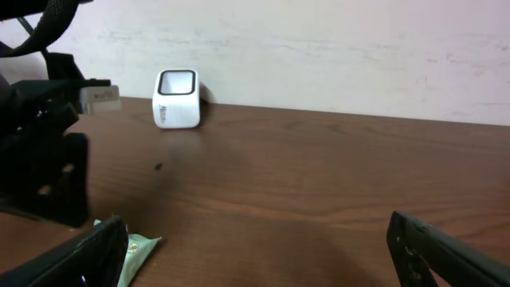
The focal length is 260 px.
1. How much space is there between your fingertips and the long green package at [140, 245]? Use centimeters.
Around 21.2 cm
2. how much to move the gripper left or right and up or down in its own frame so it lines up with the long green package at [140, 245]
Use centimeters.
11.4 cm to the left / 13.2 cm down
